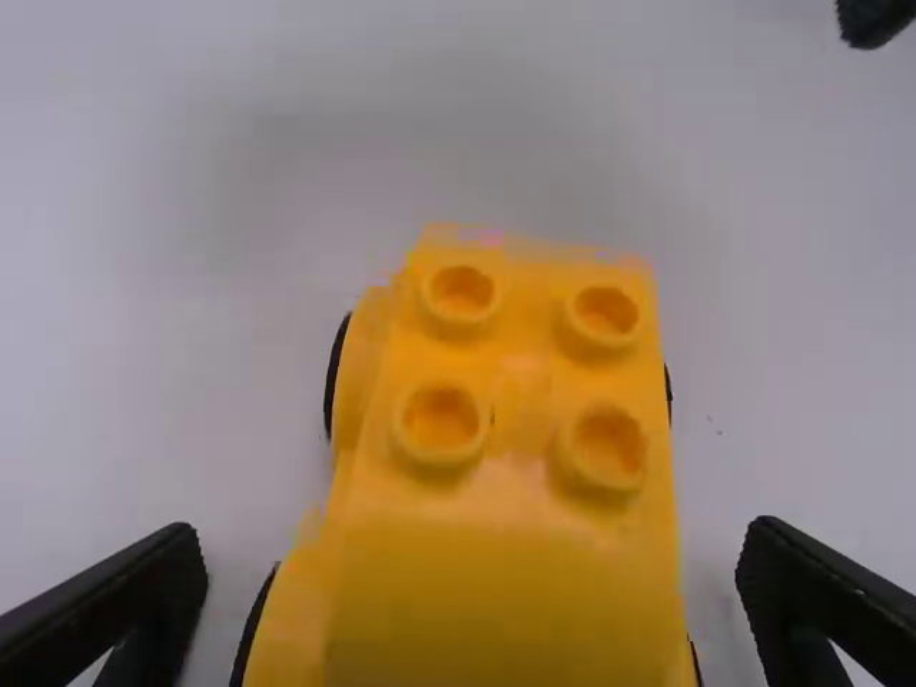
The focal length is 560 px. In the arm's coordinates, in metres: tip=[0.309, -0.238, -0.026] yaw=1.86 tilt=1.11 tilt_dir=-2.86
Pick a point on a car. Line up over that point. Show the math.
Car: at (515, 573)
Where the gripper would land: (473, 551)
Gap right in the picture ≈ 0.005 m
Gap up in the picture ≈ -0.013 m
Picture right, in the arm's axes = (cos(yaw), sin(yaw)) = (cos(1.86), sin(1.86)) = (-0.285, 0.958)
Picture up, in the arm's axes = (-sin(yaw), cos(yaw)) = (-0.958, -0.285)
Move = gap right × picture right + gap up × picture up = 0.005 × (-0.285, 0.958) + (-0.013) × (-0.958, -0.285) = (0.011, 0.008) m
Goal = tip + move = (0.309, -0.238) + (0.011, 0.008) = (0.320, -0.230) m
Length of the move = √(0.011² + 0.008²) = 0.014 m
Lined up before moving (within 0.02 m)? 0.014 < 0.02, so yes
